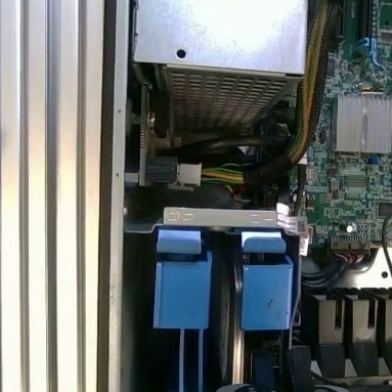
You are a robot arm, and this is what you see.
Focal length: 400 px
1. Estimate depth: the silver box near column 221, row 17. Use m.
0.144 m
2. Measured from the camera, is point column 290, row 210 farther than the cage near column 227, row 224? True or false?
true
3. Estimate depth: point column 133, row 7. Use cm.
14.4 cm
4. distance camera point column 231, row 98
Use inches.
7.4 in
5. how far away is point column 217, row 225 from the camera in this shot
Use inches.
6.1 in
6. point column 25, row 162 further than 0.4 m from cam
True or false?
false
